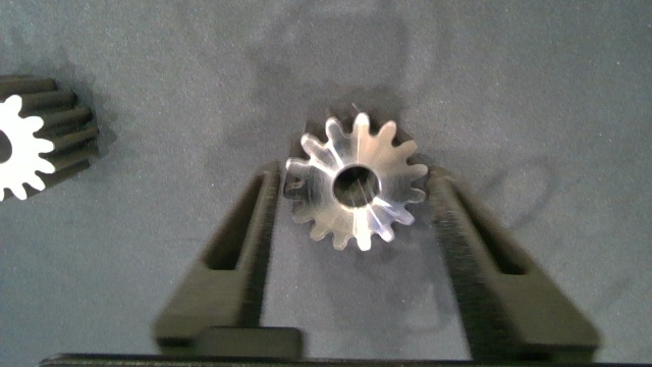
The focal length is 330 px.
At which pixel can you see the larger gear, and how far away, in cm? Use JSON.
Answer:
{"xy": [356, 186], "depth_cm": 13.2}

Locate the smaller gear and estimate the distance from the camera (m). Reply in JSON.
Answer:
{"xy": [29, 143], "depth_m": 0.113}

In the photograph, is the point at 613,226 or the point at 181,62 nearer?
the point at 181,62

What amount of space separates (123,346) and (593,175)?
0.247 meters

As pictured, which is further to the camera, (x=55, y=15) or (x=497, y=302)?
(x=55, y=15)

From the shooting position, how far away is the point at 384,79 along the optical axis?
0.433ft

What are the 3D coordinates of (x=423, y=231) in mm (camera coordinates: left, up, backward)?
(-46, -23, -156)

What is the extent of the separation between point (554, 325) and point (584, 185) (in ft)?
0.376

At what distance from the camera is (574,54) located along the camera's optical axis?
13.1cm

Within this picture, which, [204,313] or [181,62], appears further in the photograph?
[181,62]

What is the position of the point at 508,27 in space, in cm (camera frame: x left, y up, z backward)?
(-7.1, 6.1, -12.7)

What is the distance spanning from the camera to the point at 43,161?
11.5 centimetres

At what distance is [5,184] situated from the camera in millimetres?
117

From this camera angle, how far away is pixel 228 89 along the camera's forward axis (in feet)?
0.432

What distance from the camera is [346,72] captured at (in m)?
0.131

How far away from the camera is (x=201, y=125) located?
0.447 feet

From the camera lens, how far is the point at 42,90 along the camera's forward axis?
124 mm

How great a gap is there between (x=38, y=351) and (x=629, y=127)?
0.307m

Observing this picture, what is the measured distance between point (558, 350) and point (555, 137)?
0.360 ft
